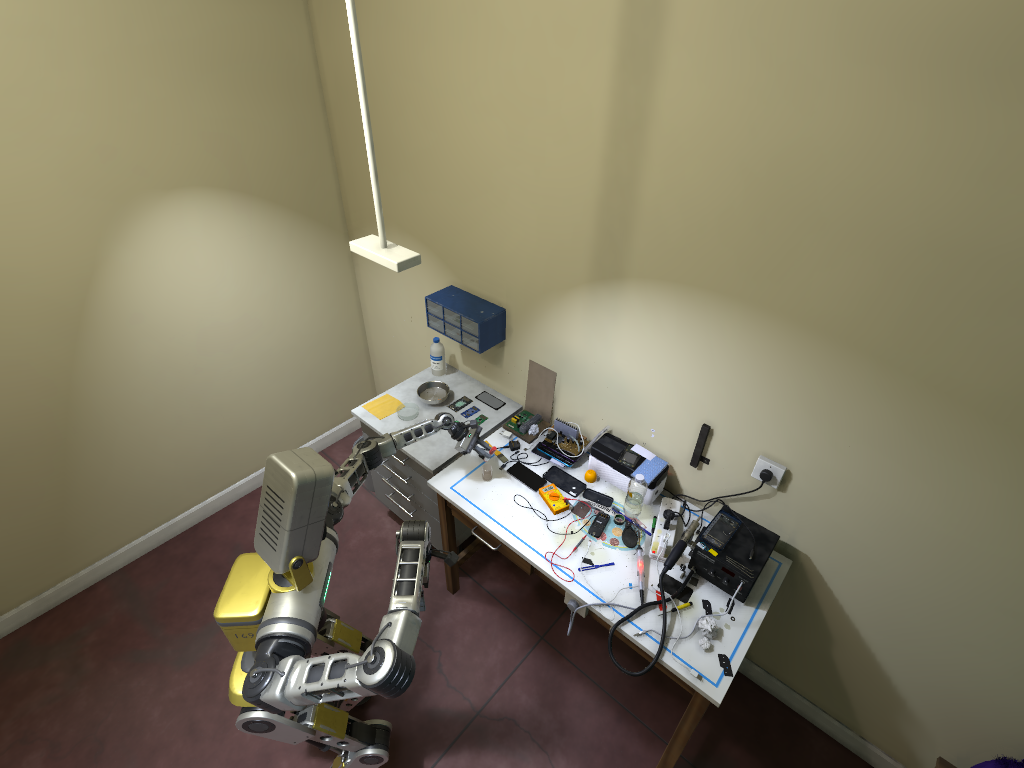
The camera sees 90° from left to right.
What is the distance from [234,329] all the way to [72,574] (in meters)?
1.324

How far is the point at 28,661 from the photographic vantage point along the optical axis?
2.146m

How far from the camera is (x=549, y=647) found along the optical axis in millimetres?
2229

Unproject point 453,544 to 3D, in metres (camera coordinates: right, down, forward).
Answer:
(-0.251, 0.690, 2.215)

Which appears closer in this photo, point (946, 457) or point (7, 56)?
point (946, 457)

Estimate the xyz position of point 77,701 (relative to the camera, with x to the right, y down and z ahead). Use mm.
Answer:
(-1710, 1250, 2029)

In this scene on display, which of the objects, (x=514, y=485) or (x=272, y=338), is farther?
(x=272, y=338)

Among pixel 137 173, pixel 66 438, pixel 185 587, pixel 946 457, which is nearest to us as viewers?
pixel 946 457

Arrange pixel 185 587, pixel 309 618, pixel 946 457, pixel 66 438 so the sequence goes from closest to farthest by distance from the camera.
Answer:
pixel 309 618, pixel 946 457, pixel 66 438, pixel 185 587

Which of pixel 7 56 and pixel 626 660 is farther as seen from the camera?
pixel 626 660

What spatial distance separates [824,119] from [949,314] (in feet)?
1.710

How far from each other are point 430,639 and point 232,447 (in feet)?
4.709

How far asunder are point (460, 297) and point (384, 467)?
0.880m

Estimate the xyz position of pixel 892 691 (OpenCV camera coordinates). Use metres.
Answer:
(1.265, 1.022, 1.713)

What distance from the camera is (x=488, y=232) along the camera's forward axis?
6.616 ft

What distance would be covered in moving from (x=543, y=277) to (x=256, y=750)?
2052 mm

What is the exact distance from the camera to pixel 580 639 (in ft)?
7.411

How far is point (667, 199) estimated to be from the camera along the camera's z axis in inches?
58.19

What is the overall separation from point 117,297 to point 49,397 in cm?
46.3

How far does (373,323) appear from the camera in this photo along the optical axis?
9.707 feet

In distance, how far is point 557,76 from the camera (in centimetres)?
153.5

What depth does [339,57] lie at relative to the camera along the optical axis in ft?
7.027

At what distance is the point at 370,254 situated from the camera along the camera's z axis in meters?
1.175
